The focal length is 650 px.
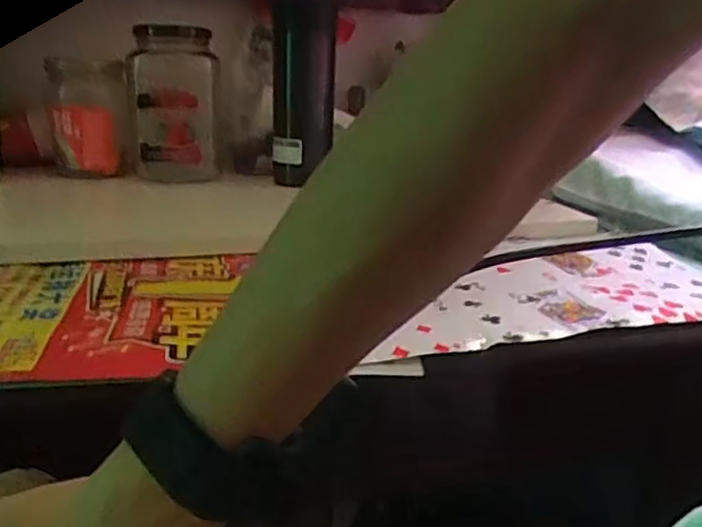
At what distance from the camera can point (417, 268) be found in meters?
0.210

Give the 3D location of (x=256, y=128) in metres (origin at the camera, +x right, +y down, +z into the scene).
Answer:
(-0.123, -0.177, 0.848)

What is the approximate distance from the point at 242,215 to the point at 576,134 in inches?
23.59

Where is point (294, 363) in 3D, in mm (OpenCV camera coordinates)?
(-19, 33, 216)

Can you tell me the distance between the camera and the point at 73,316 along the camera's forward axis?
0.391 meters

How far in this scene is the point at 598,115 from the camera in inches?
7.84

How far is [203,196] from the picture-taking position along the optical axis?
75.1 centimetres

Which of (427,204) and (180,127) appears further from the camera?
(180,127)

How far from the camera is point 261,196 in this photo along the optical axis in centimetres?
75.6

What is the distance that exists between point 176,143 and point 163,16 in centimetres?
30.7

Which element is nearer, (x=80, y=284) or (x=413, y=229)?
(x=413, y=229)

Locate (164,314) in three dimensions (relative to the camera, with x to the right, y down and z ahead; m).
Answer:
(-0.117, 0.032, 0.405)

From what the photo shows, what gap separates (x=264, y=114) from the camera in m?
0.839

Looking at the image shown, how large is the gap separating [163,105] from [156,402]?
1.769 ft

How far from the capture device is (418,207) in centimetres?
19.7

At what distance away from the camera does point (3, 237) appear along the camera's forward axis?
1.620 ft

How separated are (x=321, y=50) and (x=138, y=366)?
0.545 meters

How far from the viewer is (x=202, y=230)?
0.778m

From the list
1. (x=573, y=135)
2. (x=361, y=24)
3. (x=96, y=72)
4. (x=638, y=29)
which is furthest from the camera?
(x=361, y=24)

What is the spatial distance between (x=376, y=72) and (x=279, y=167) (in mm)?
266

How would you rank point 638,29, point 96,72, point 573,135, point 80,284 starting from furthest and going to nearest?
1. point 96,72
2. point 80,284
3. point 573,135
4. point 638,29

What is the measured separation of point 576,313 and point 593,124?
239 mm

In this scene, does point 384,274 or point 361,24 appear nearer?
point 384,274
